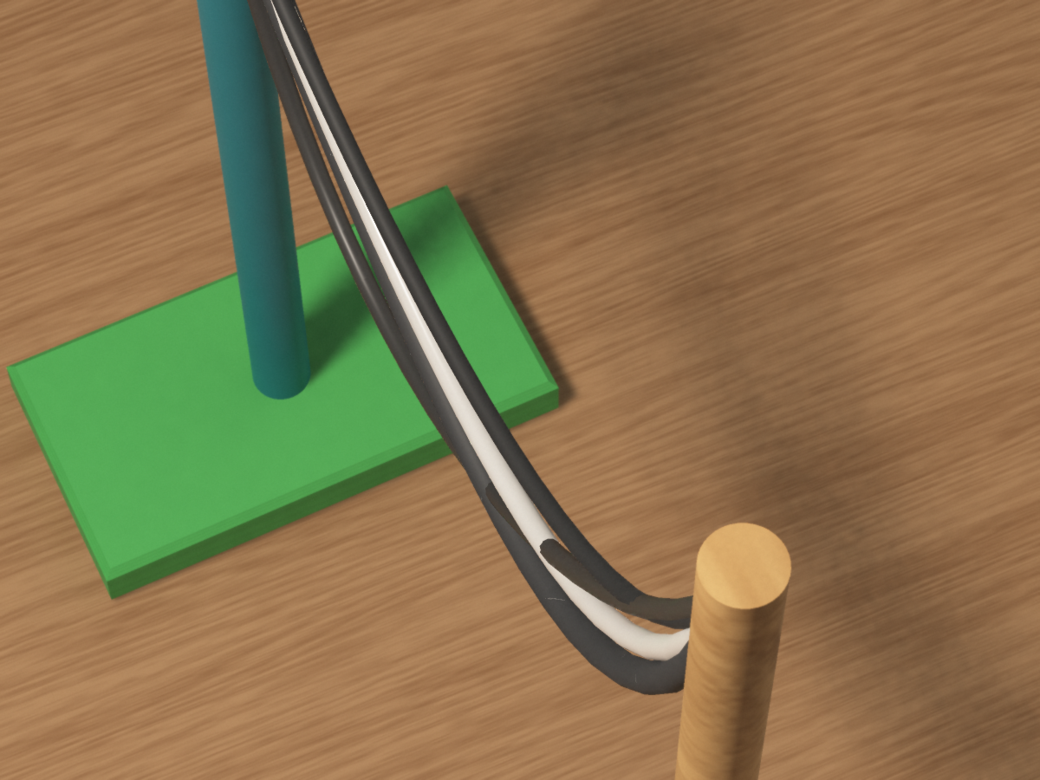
What is the distance between the camera and the spot at pixel column 292, row 276? 84.9 centimeters
Determine the distance from the spot at pixel column 409, row 727 to the spot at pixel column 292, row 276. 11.7 centimeters
Range to the spot at pixel column 735, row 510? 90.1 centimeters
